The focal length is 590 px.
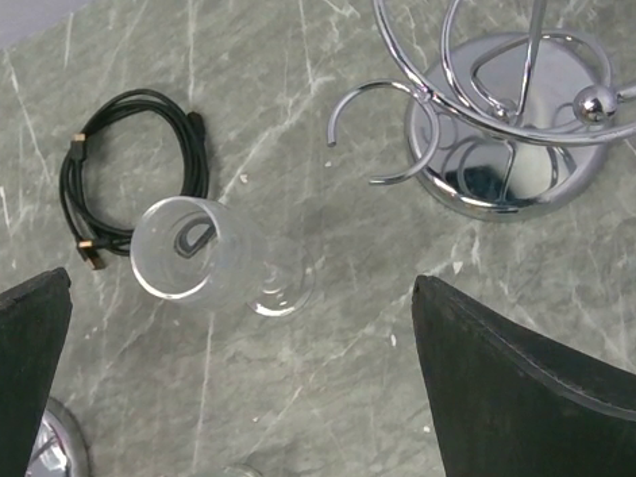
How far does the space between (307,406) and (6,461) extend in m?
0.379

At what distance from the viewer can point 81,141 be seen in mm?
535

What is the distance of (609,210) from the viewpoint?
44.4 cm

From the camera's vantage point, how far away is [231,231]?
332 millimetres

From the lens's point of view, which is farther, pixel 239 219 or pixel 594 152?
pixel 594 152

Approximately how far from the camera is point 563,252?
44.7 centimetres

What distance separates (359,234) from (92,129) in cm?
28.1

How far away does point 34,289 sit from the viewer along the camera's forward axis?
4.84 inches

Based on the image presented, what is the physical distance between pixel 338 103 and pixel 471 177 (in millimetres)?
129

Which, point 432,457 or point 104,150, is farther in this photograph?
point 104,150

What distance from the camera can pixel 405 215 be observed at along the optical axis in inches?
18.85

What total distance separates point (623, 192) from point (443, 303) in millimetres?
374

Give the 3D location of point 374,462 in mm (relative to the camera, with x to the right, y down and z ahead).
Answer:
(42, 169, 456)

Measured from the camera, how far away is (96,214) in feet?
1.807

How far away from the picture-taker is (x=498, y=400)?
9.9 cm

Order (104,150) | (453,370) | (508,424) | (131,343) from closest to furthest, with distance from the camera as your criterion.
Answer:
1. (508,424)
2. (453,370)
3. (131,343)
4. (104,150)

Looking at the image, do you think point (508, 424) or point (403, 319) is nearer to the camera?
point (508, 424)

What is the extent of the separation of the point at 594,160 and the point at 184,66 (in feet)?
1.198

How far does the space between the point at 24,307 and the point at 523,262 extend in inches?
15.64

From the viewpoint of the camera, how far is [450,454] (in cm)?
12.4

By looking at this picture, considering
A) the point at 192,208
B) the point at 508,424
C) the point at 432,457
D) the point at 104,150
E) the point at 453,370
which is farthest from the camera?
the point at 104,150

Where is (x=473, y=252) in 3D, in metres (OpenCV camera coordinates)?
(0.117, 0.010, 0.462)

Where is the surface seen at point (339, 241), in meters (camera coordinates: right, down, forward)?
(0.017, 0.002, 0.489)
